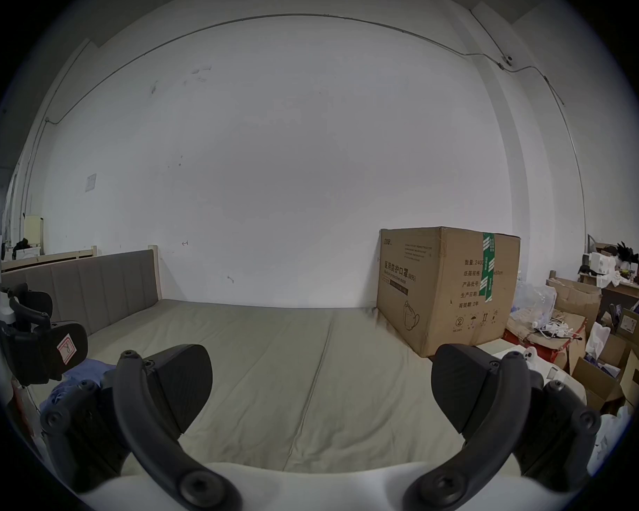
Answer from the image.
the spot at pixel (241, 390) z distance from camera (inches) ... 17.8
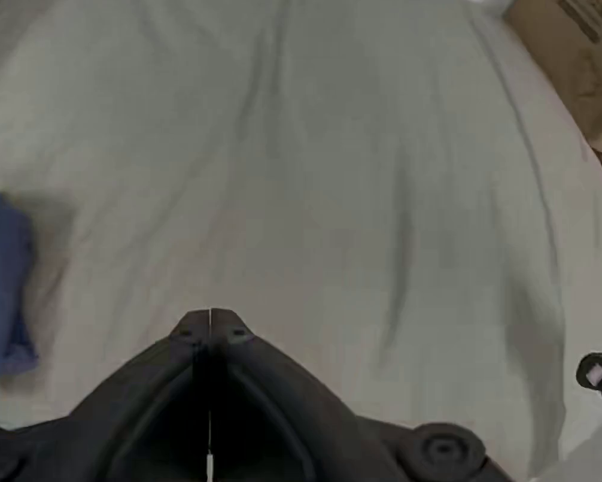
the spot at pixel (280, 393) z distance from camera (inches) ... 2.9
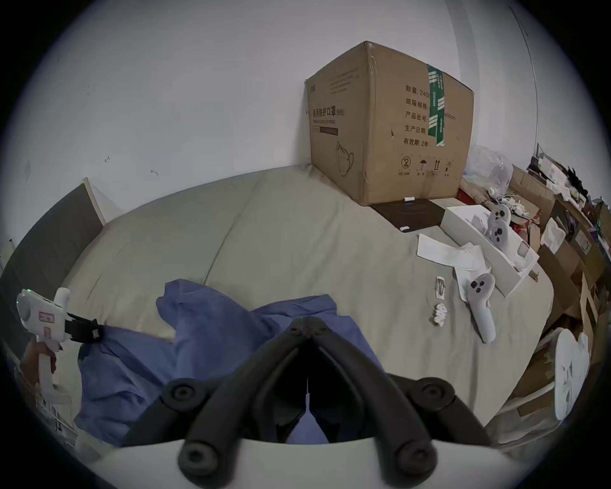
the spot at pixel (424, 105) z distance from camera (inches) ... 13.9
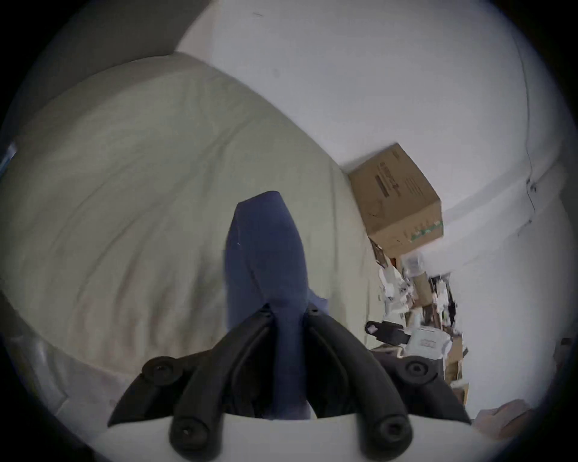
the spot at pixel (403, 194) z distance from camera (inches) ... 33.8
